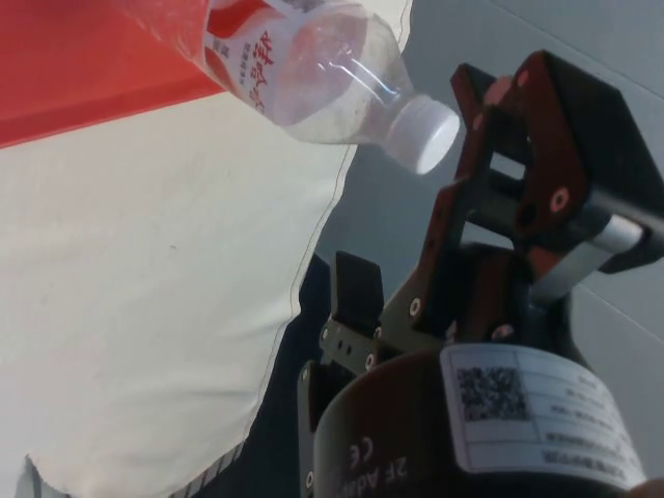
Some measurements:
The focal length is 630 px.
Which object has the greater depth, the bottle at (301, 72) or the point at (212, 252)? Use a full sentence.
In this photo, of the bottle at (301, 72) and the point at (212, 252), the more distant one is the point at (212, 252).
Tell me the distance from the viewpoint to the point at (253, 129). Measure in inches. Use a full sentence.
The distance from the camera to the point at (253, 129) is 23.2in.
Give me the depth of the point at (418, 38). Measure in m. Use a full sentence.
Relative to the camera, the point at (418, 38) sits at a depth of 1.387m.
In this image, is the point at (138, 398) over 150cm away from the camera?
No
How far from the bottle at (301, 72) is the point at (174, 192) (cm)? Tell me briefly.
Straight-line distance, the point at (174, 192) to the bottle at (301, 72): 30.2cm.
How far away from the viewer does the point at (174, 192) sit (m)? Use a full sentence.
Seen from the camera, the point at (174, 192) lies at a depth of 0.554m.
